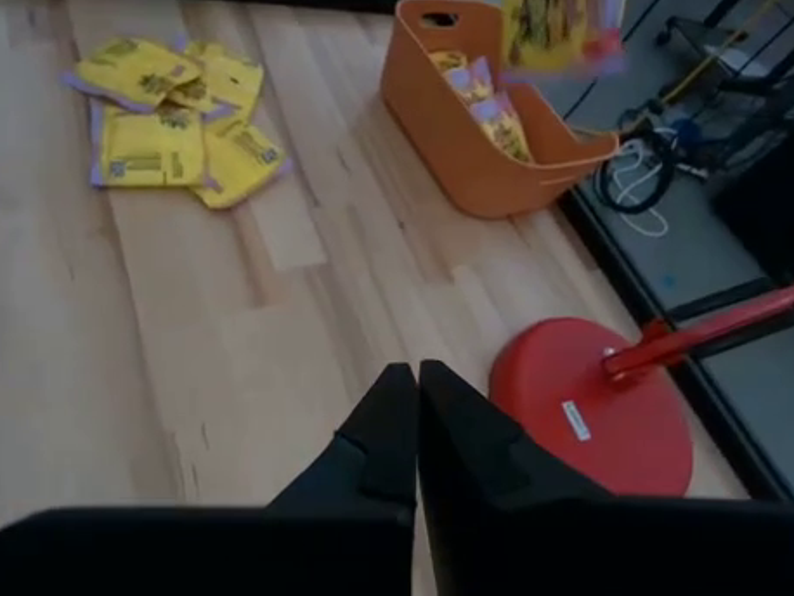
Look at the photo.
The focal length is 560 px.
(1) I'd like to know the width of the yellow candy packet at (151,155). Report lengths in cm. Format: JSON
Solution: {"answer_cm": 7.3}
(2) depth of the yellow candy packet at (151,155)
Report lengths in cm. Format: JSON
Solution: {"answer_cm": 38.9}
